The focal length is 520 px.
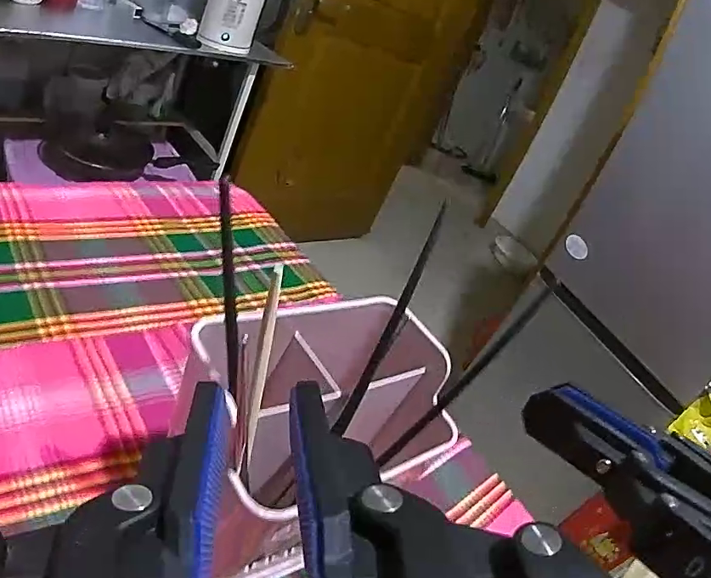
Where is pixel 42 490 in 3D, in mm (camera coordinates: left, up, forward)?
(184, -127, 259)

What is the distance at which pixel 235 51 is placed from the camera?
3.932 feet

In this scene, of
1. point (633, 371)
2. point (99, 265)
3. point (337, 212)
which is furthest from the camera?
point (337, 212)

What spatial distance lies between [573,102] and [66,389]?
302.9cm

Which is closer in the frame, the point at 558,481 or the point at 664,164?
the point at 664,164

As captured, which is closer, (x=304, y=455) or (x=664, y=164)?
(x=304, y=455)

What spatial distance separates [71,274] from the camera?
0.416 metres

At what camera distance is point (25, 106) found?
1.211 m

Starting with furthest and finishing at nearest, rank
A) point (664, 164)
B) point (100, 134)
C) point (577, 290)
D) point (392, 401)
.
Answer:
1. point (100, 134)
2. point (577, 290)
3. point (664, 164)
4. point (392, 401)

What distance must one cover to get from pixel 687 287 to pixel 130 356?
41.14 inches

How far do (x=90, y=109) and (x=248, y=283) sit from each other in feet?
3.765

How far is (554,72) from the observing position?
274.0 cm

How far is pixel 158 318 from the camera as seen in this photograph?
1.392ft

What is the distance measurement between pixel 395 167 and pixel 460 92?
68.61 inches

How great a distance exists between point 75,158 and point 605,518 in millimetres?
1677

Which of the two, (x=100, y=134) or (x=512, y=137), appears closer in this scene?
(x=100, y=134)

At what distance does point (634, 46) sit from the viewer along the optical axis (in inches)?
92.76

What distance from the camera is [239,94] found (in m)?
1.329

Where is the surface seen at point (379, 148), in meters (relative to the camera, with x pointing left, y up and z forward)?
(-0.103, 0.548, 2.006)

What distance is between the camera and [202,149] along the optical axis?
1494 millimetres

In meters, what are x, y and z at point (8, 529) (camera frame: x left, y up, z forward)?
(0.192, -0.145, 0.229)

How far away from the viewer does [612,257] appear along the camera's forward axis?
3.484 ft

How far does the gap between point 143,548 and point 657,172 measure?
1154 millimetres
